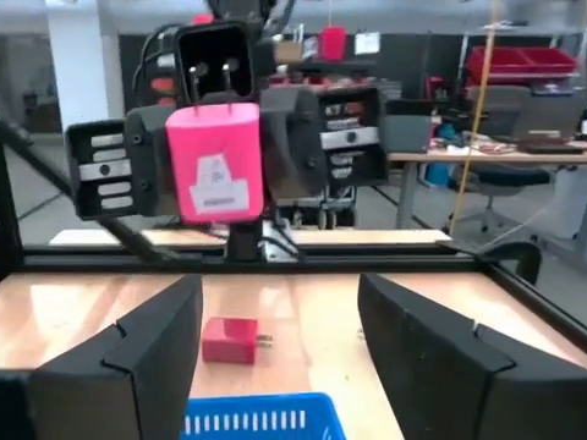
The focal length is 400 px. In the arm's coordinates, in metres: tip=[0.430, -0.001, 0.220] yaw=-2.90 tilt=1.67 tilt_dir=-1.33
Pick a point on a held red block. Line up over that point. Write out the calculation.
Held red block: at (213, 160)
Going straight down, the gripper lands: below the picture
Offset right in the picture ≈ -0.022 m
Offset up in the picture ≈ 0.061 m
Picture right, in the arm's axes = (cos(yaw), sin(yaw)) = (cos(-2.90), sin(-2.90)) = (-0.971, -0.239)
Picture up, in the arm's axes = (-sin(yaw), cos(yaw)) = (0.239, -0.971)
Move = offset right * picture right + offset up * picture up = -0.022 * (-0.971, -0.239) + 0.061 * (0.239, -0.971) = (0.036, -0.054) m
New position = tip + move = (0.430, -0.001) + (0.036, -0.054) = (0.466, -0.055) m
Distance to move = sqrt(0.036^2 + (-0.054)^2) = 0.065 m
Lined up before the move (within 0.02 m)? 0.065 >= 0.02, so no
